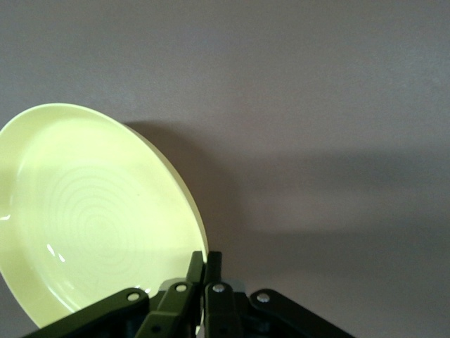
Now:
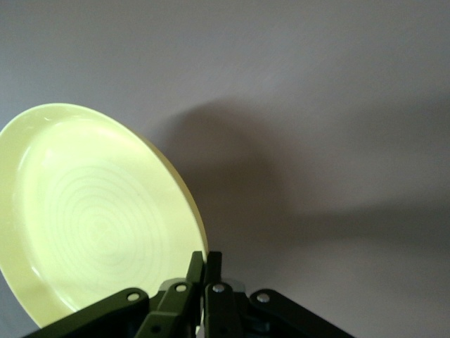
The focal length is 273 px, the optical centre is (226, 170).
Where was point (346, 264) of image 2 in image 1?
hidden
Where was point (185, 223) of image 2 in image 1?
moved
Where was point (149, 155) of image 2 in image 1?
moved
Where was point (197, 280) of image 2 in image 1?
on the gripper
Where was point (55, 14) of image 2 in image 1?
out of view
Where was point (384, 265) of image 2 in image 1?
hidden
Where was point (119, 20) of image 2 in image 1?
out of view
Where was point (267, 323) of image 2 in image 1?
on the gripper
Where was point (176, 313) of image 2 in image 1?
on the gripper
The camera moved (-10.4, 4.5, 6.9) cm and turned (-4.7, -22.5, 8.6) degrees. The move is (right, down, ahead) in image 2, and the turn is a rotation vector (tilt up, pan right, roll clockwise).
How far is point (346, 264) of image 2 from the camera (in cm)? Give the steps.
Same point in image 1: hidden, so can't triangulate
Depth by eye ≈ 21.7 cm
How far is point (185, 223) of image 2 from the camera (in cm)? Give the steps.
Same point in image 1: it moved, so can't triangulate
Depth by eye ≈ 17.0 cm
